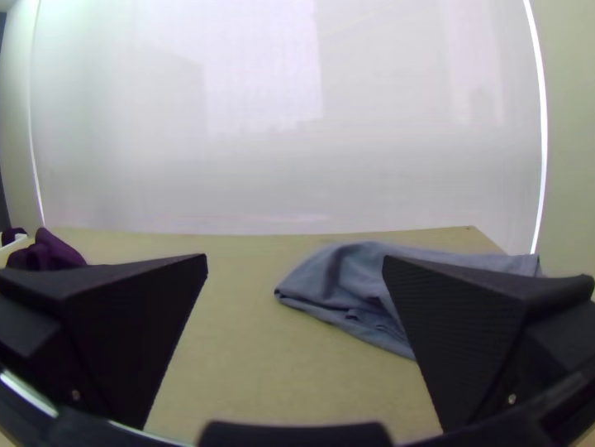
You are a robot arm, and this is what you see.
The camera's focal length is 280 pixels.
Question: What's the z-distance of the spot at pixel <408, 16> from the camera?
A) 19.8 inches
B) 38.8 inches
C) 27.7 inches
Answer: A

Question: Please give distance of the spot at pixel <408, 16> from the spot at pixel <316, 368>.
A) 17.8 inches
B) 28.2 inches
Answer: B

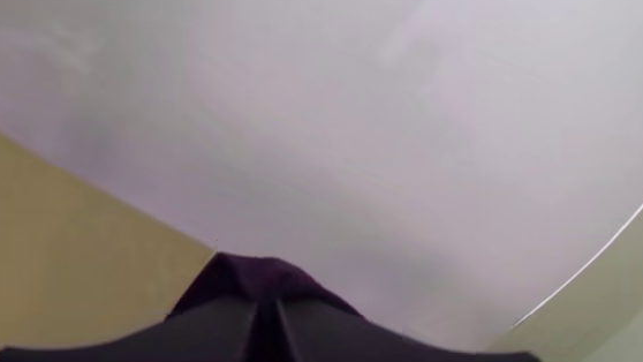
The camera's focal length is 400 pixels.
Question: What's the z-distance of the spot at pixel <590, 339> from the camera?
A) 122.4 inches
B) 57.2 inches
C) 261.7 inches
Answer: B

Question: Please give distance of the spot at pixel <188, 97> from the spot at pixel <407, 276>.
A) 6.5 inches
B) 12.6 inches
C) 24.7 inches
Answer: C

